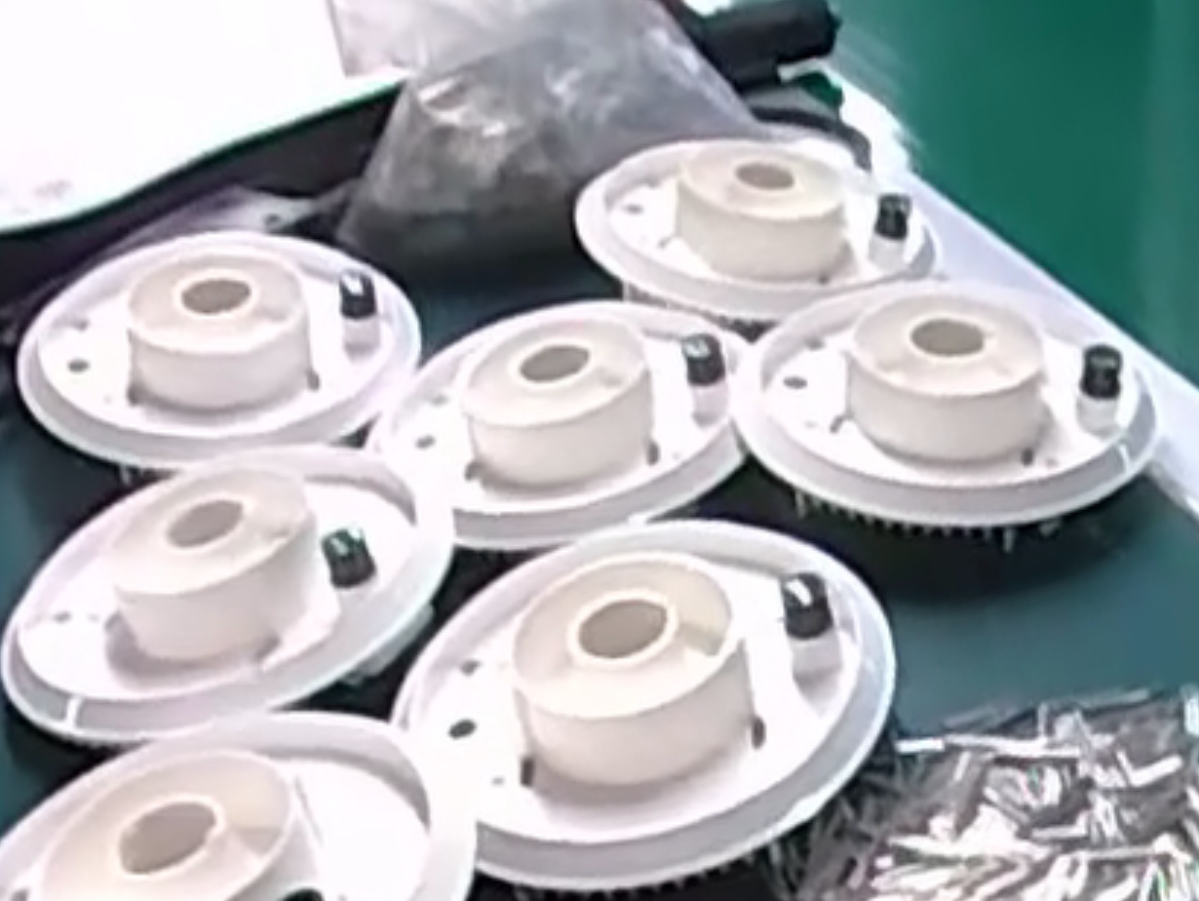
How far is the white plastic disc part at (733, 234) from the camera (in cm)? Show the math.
Edge pixels: (576, 238), (936, 241)
Physical size: about 12.4 cm
Size in pixels = sqrt((936 - 576)^2 + (241 - 238)^2) = 360 px
Focal length: about 1930 px
Distance = focal length * physical size / size in pixels = 1930 * 12.4 / 360 = 66.5 cm
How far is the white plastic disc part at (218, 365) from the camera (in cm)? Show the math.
Edge pixels: (14, 378), (416, 310)
Physical size: about 13.4 cm
Size in pixels = sqrt((416 - 14)^2 + (378 - 310)^2) = 408 px
Distance = focal length * physical size / size in pixels = 1930 * 13.4 / 408 = 63.4 cm
